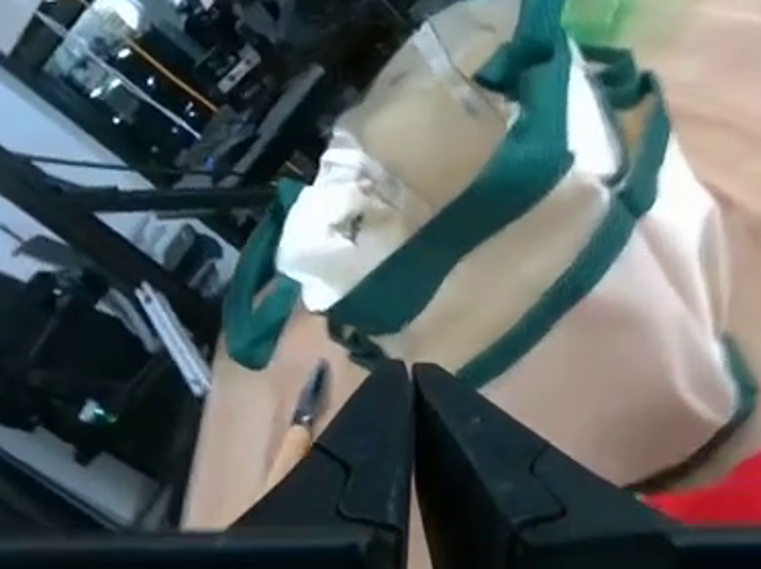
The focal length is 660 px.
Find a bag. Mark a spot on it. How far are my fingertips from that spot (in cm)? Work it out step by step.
Where the fingertips would meet: pixel (419, 385), depth ≈ 10.9 cm
Bag: pixel (494, 241), depth ≈ 19.3 cm
Ahead = object depth - fingertip depth = 19.3 - 10.9 = 8.4 cm
Right of the fingertips ≈ 3.0 cm
Down from the fingertips ≈ -2.8 cm
Straight-line distance = √(ahead² + right² + down²) = √(8.4² + 3.0² + (-2.8)²) = 9.3 cm
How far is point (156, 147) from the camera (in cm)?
421.6
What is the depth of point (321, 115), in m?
1.182
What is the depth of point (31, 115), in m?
3.870
